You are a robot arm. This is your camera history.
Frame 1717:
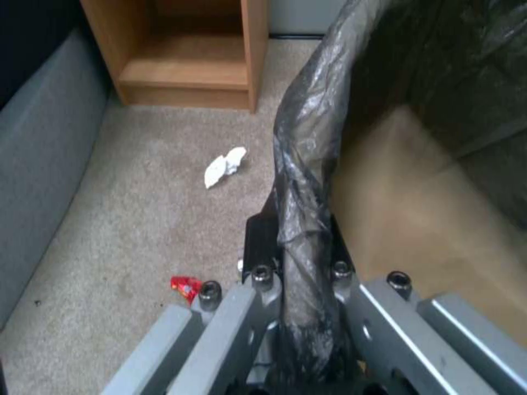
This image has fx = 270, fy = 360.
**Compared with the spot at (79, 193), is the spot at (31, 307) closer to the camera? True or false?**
True.

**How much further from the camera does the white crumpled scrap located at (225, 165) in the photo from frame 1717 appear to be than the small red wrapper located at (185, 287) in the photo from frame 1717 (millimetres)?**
136 millimeters.

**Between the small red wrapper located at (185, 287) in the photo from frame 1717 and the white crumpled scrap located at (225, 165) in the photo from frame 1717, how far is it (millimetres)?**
240 millimeters.

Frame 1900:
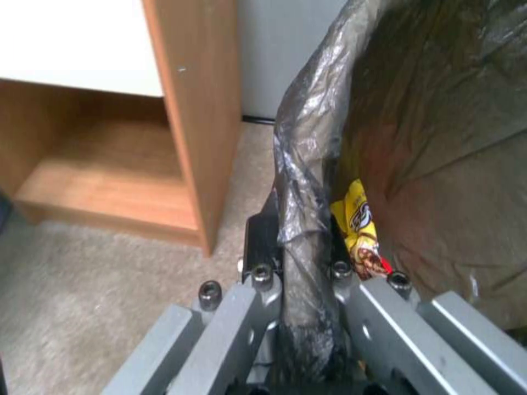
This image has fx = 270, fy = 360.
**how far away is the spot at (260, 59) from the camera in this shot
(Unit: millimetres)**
630 millimeters.

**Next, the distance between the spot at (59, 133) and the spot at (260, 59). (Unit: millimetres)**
487 millimeters.

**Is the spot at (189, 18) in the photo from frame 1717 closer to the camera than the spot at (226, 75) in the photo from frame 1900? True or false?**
False.

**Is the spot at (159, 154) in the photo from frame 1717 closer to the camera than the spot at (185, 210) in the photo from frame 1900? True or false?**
False.

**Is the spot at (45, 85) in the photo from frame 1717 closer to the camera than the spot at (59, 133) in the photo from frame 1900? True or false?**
True.

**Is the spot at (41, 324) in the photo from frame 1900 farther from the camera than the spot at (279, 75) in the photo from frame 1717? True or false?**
False.

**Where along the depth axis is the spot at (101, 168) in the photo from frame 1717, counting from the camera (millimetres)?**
700 millimeters.

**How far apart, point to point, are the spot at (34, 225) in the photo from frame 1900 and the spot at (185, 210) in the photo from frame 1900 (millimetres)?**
363 millimeters.

